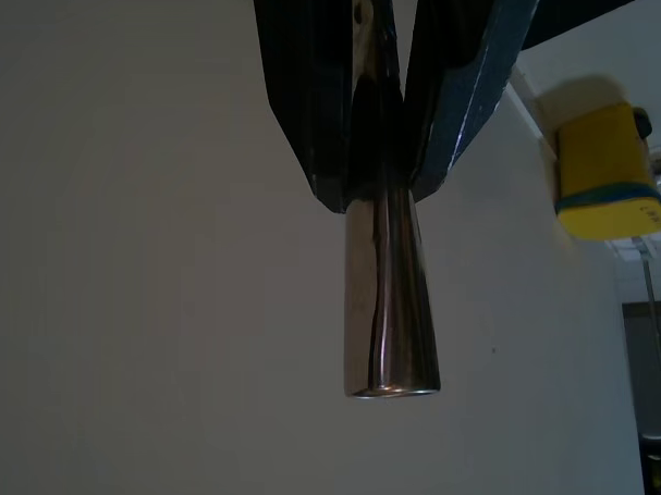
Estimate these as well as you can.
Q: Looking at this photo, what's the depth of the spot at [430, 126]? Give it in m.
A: About 0.072 meters.
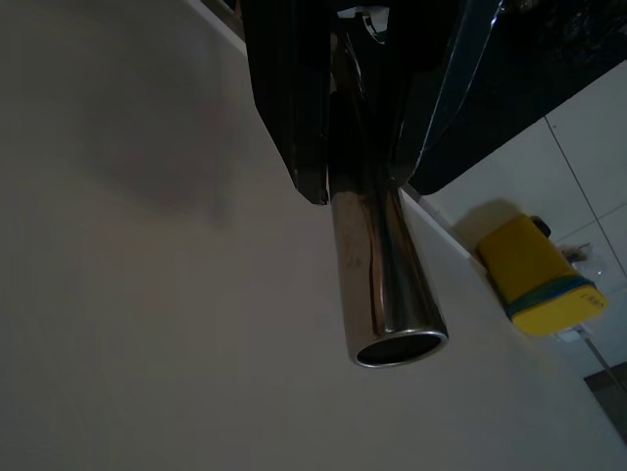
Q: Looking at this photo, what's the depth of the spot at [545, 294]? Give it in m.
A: About 0.879 meters.
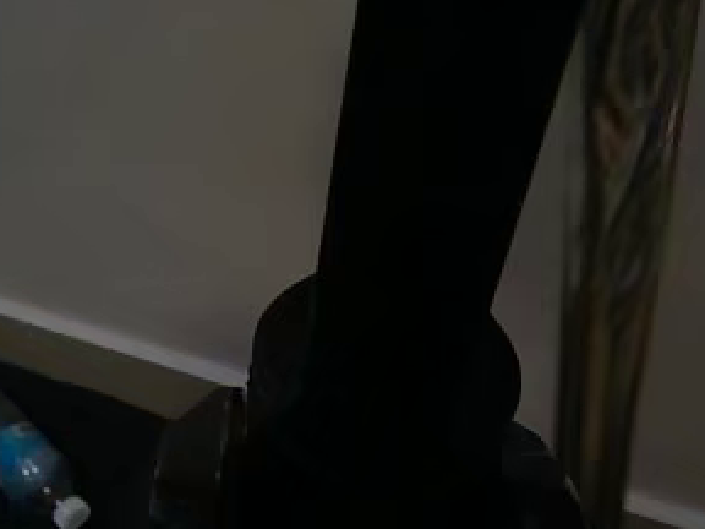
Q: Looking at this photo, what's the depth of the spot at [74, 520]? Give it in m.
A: About 0.686 meters.
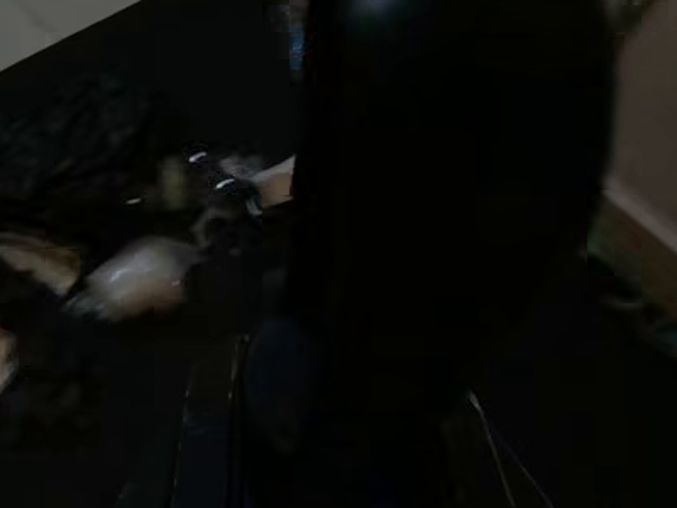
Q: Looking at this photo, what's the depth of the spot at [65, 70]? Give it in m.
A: About 0.806 meters.
